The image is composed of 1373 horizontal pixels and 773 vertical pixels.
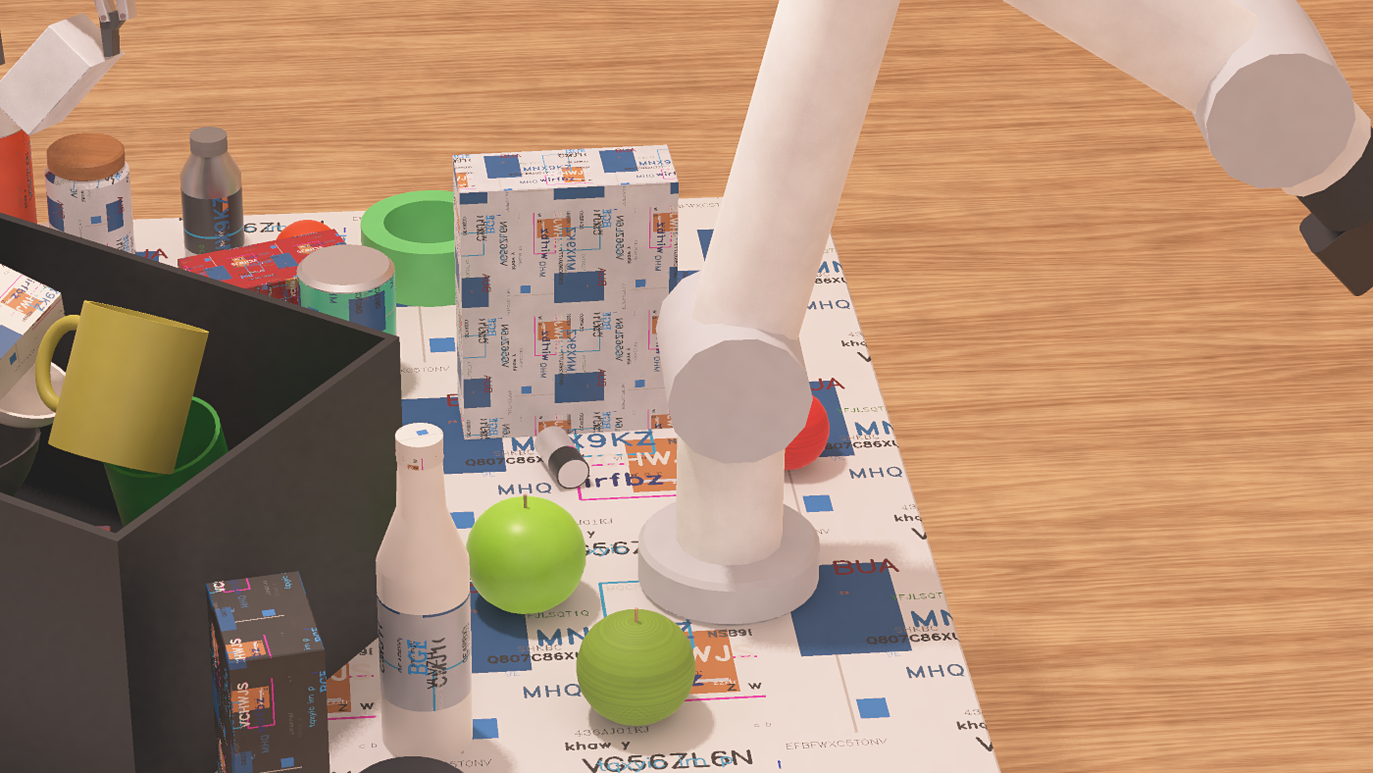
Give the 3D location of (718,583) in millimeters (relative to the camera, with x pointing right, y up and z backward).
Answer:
(22, -136, -2483)

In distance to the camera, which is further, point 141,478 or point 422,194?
point 422,194

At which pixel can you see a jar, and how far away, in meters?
(90, 189), 2.888 meters

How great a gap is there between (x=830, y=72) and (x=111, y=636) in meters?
0.581

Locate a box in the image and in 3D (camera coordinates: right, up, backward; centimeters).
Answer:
(55, 74), at (-46.5, 23.0, -265.2)

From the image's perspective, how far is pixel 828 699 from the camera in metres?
2.424

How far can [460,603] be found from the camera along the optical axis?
2311 mm

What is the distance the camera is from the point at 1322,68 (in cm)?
230.8

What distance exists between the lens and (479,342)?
8.771ft

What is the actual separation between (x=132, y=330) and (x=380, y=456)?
0.203 metres

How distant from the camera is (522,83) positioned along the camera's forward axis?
15.380 ft

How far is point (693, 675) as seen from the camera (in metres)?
2.384

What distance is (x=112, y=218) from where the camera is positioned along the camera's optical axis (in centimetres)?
290.9

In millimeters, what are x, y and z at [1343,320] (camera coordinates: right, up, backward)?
(759, 77, -4160)

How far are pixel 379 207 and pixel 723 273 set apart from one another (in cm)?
60.8

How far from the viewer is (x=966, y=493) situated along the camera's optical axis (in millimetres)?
3816

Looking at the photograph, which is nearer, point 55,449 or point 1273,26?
point 1273,26

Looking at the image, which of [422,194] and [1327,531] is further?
[1327,531]

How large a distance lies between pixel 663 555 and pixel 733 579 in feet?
0.185
